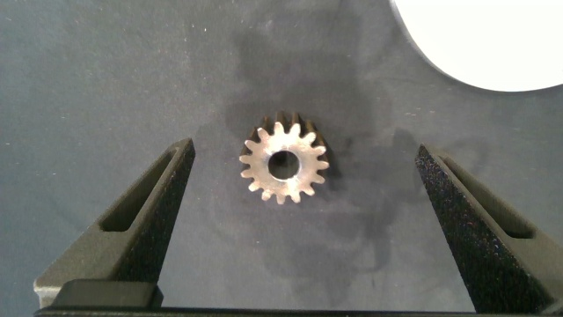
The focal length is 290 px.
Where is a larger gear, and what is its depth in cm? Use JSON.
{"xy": [284, 149], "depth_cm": 13.4}
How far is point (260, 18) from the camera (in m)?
0.14
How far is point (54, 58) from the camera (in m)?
0.14
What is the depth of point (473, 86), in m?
0.15
